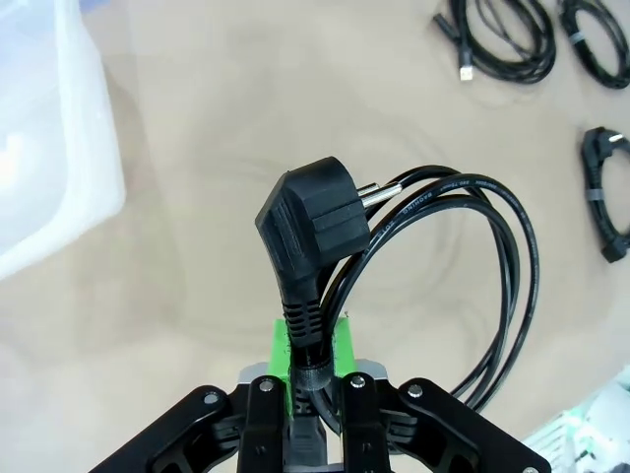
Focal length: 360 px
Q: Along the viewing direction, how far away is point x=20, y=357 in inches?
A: 10.6 inches
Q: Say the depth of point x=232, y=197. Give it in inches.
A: 11.3 inches
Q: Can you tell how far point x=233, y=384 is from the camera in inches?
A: 11.6 inches
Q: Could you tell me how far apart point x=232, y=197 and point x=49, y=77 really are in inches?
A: 8.9 inches
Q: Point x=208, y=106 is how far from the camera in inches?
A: 11.0 inches
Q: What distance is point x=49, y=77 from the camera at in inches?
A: 9.7 inches
